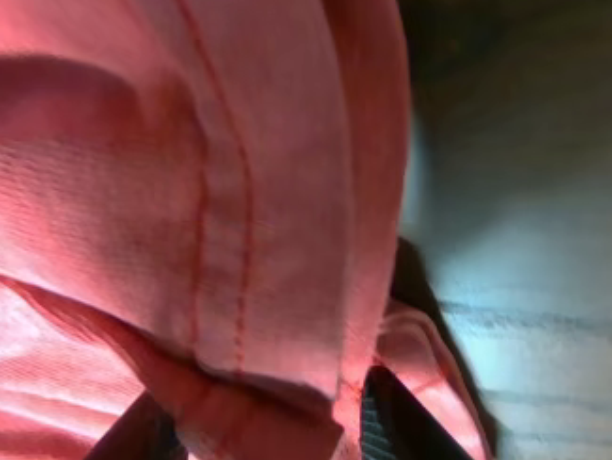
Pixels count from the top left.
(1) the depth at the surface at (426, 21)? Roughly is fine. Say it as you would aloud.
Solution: Seven centimetres.
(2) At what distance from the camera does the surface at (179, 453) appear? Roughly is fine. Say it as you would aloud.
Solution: Nine centimetres.
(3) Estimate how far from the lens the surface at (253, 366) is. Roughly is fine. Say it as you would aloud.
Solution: Eight centimetres.
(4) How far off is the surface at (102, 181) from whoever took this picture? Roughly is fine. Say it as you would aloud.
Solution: Seven centimetres.
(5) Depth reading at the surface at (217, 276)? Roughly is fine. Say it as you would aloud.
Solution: Eight centimetres.
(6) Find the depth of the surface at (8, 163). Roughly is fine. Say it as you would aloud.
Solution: Seven centimetres.
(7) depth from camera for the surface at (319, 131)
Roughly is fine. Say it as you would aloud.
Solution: Seven centimetres.
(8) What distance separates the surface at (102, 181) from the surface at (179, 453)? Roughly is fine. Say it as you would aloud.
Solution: Four centimetres.
